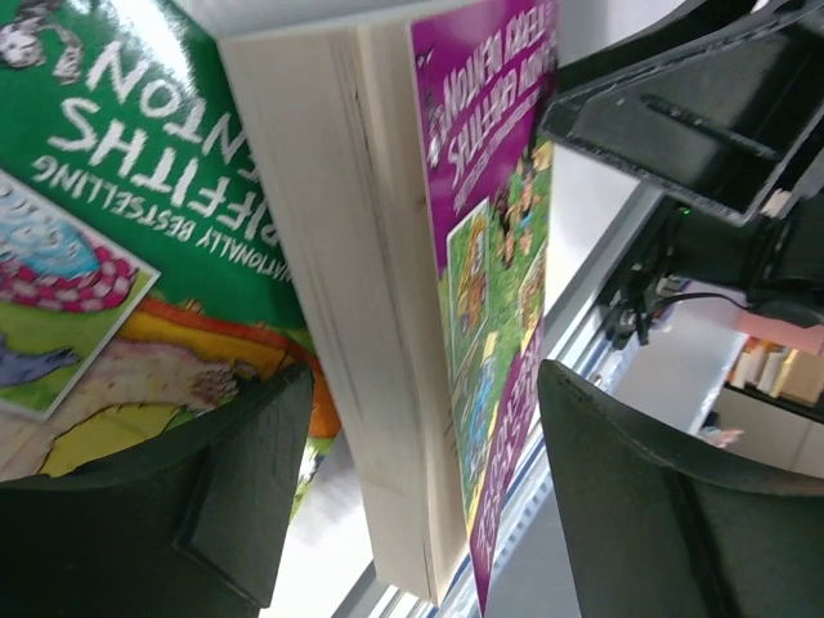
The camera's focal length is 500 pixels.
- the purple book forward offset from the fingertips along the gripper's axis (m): 0.039
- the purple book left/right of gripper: right
